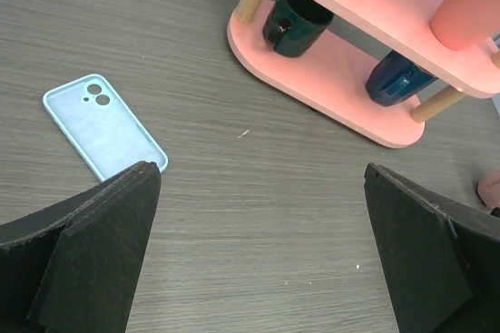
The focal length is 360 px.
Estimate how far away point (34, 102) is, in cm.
40.0
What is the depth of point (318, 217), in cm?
49.0
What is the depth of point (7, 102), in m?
0.387
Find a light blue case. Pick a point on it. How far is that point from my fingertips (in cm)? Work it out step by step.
Where the fingertips would meet: at (261, 172), depth ≈ 14.9 cm
Light blue case: at (103, 125), depth ≈ 41.8 cm
Forward = object depth − fingertip depth = 41.8 − 14.9 = 26.9 cm
Right of the fingertips ≈ -19.2 cm
Down from the fingertips ≈ -2.2 cm
Straight-line distance = √(forward² + right² + down²) = √(26.9² + (-19.2)² + (-2.2)²) = 33.1 cm
